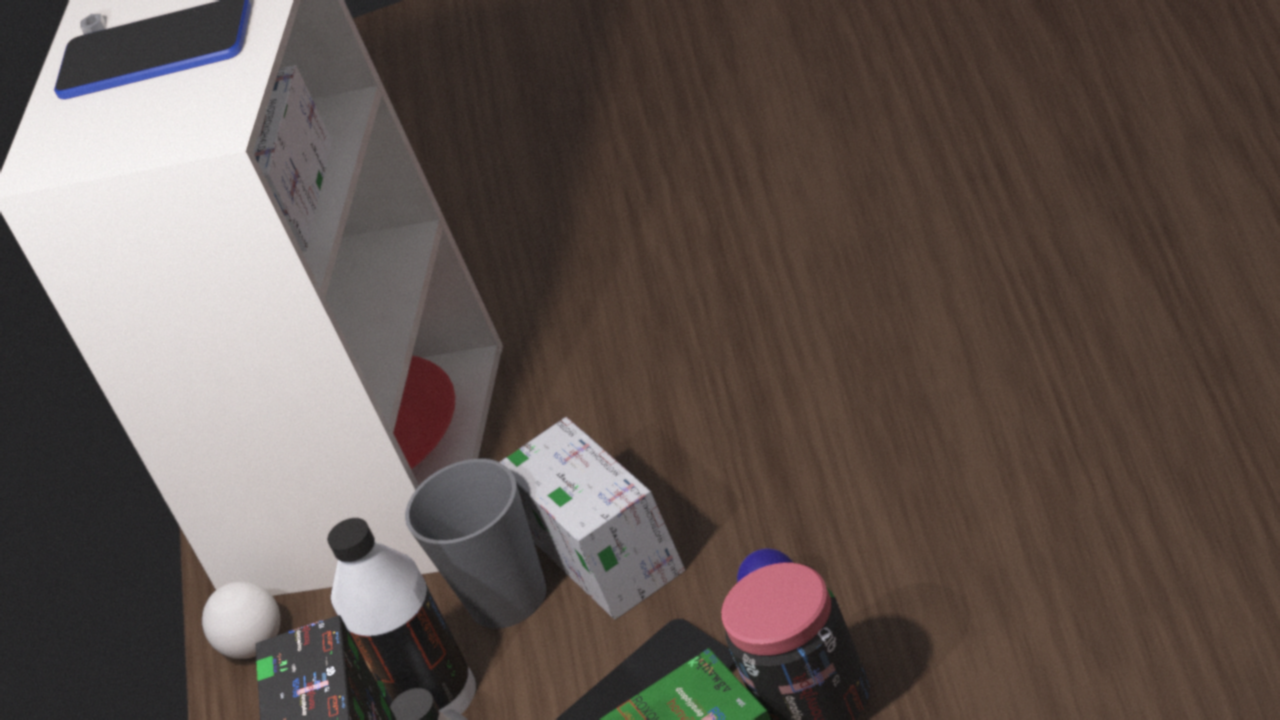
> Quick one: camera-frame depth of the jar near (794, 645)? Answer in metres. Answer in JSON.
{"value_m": 2.18}
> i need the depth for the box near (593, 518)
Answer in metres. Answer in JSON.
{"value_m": 2.35}
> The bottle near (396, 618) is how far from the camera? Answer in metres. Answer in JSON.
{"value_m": 2.30}
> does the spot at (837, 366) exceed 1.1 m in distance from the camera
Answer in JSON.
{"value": true}
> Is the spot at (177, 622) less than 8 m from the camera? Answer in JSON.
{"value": true}
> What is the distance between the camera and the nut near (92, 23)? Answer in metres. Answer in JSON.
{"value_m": 2.42}
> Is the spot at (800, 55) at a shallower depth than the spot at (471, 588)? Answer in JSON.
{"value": false}
